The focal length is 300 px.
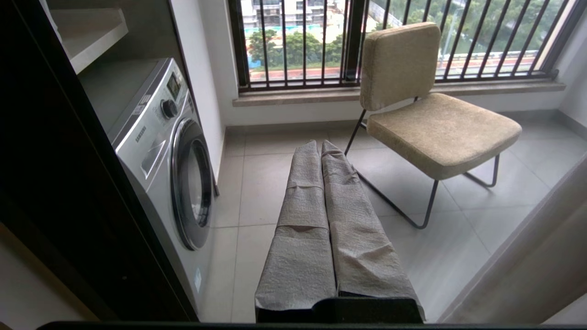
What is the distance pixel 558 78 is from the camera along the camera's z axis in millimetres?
2133

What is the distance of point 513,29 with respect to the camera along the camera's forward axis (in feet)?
6.29

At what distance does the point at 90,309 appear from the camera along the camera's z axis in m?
0.54

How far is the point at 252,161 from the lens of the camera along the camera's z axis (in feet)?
6.22

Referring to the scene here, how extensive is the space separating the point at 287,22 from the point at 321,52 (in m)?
0.29

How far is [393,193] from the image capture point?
167.5cm

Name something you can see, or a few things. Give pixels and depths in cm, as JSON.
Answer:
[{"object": "balcony floor", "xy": [265, 174], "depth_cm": 180.5}, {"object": "beige chair", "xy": [427, 119], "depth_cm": 155.0}]

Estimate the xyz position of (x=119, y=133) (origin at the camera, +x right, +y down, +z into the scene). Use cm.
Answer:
(-40.0, -9.6, 69.6)

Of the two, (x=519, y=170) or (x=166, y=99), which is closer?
(x=166, y=99)

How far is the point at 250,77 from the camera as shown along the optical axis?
199.3 cm

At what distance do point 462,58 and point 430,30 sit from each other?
0.65 m

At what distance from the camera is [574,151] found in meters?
1.90

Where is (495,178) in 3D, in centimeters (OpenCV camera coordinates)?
(109.1, 2.3, 161.5)

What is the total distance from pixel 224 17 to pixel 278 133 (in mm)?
794

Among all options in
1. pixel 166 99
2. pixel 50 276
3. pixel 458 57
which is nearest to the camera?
pixel 50 276

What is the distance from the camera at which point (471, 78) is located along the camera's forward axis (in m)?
2.11

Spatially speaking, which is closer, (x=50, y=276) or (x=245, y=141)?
(x=50, y=276)

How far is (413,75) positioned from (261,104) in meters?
0.94
